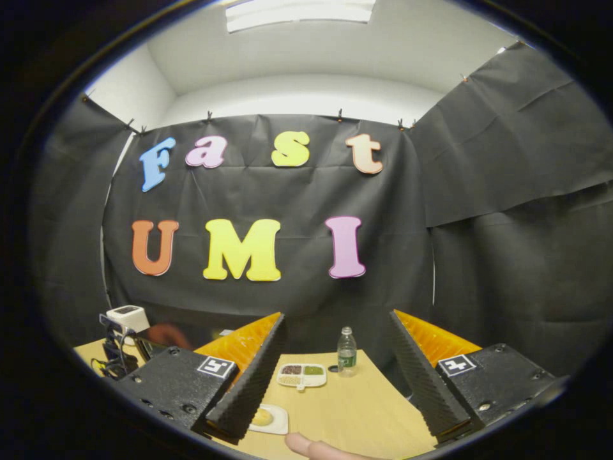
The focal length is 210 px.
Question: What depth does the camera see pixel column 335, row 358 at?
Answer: 67.7 centimetres

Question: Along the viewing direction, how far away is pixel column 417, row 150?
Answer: 100.3 centimetres

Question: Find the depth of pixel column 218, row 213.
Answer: 92.1 centimetres

